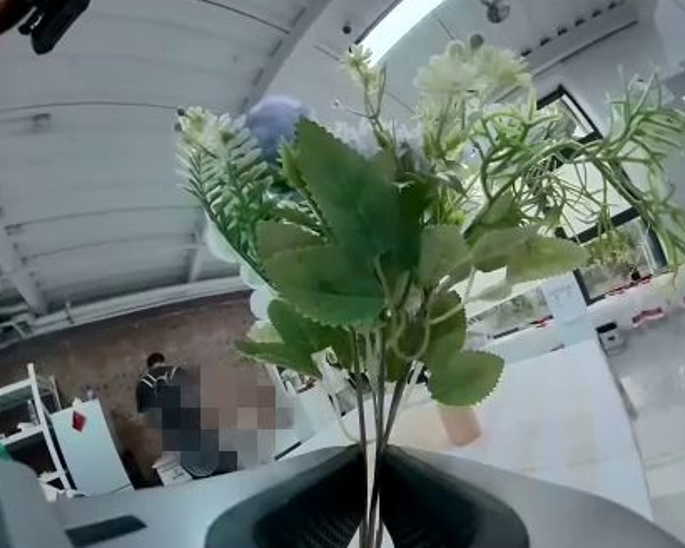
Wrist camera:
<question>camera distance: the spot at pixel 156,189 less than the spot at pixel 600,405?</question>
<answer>no</answer>
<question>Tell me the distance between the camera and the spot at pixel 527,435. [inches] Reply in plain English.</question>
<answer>It's 9.8 in away.</answer>
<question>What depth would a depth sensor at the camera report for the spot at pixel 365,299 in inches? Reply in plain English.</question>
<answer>It's 3.8 in away.</answer>
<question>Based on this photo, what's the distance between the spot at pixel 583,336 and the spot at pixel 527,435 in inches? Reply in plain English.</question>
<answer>The distance is about 83.2 in.</answer>
